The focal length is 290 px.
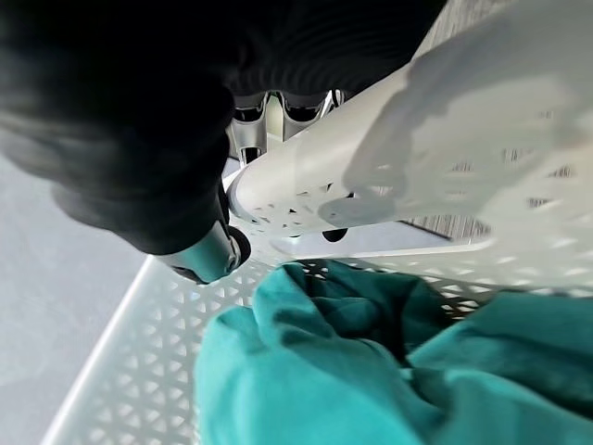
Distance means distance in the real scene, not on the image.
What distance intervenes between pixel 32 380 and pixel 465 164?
1.822ft

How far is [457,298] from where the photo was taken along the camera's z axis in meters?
0.14

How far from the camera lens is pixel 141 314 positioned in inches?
7.06

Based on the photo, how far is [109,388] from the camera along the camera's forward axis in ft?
0.54

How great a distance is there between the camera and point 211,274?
0.10 meters

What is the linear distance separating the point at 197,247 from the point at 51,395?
478 mm

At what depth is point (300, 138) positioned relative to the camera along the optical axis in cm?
8.6

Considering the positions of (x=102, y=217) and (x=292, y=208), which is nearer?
(x=102, y=217)

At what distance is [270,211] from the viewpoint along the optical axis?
4.27 inches

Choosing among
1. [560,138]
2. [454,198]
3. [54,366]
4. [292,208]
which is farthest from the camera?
[54,366]

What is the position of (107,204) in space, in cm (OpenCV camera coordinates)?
(-4.0, -0.7, 6.7)

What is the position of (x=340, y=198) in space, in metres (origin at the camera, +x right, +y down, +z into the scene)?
(0.018, -0.011, 0.087)

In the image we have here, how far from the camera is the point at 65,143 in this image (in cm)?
5.3

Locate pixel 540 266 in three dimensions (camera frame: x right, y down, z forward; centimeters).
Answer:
(8.2, 1.0, 9.3)

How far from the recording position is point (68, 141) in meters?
0.05

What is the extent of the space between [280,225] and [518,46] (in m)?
0.09

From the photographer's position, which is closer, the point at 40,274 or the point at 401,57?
the point at 401,57

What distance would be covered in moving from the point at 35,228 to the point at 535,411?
0.57 meters

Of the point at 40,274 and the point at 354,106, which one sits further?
the point at 40,274

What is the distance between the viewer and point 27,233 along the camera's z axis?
17.29 inches

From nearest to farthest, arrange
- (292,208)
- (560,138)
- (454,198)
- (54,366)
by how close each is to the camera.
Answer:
(560,138), (454,198), (292,208), (54,366)

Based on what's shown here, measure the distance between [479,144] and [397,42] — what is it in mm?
28

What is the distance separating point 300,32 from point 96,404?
0.642 feet
